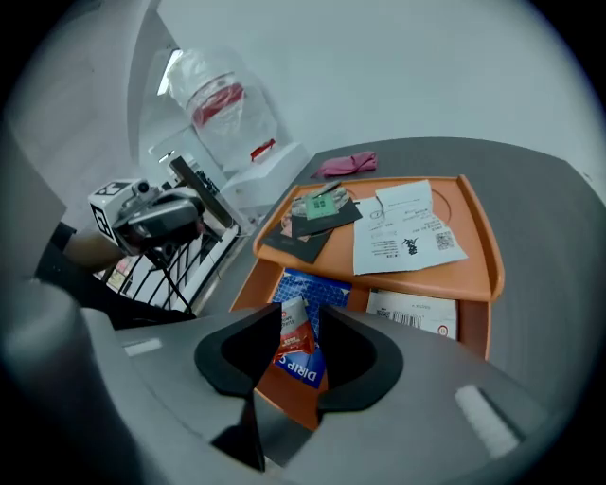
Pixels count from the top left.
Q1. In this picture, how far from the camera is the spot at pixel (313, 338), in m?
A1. approximately 0.134 m

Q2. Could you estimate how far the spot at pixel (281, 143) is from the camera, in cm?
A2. approximately 50.7 cm

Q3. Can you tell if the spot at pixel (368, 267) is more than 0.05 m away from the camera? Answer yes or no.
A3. yes

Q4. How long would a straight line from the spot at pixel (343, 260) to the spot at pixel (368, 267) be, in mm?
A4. approximately 26 mm

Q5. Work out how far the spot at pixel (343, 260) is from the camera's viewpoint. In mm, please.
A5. approximately 121 mm

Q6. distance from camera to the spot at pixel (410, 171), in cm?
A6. approximately 25.8 cm

